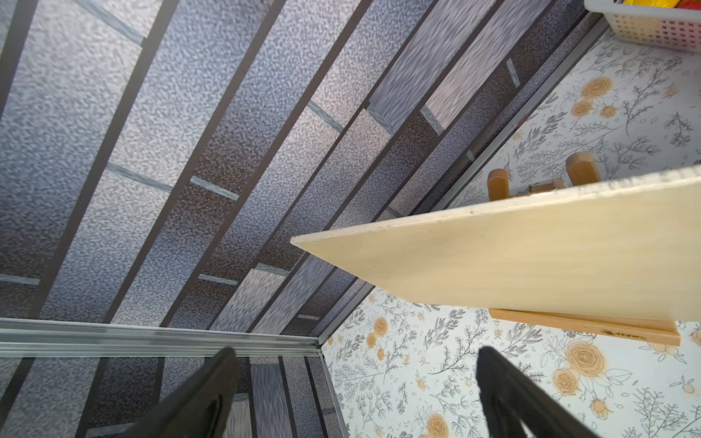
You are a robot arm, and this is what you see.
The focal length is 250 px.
The surface at (79, 205) — depth? 32.4cm
Give me the depth of the surface at (390, 354). 54.8cm
Estimate how far the surface at (463, 311) lies from the surface at (337, 377) in the physical scene. 35.9cm
Would you say the surface at (284, 399) is behind the surface at (312, 16), depth-wise, from the camera's view? (Y/N) Y
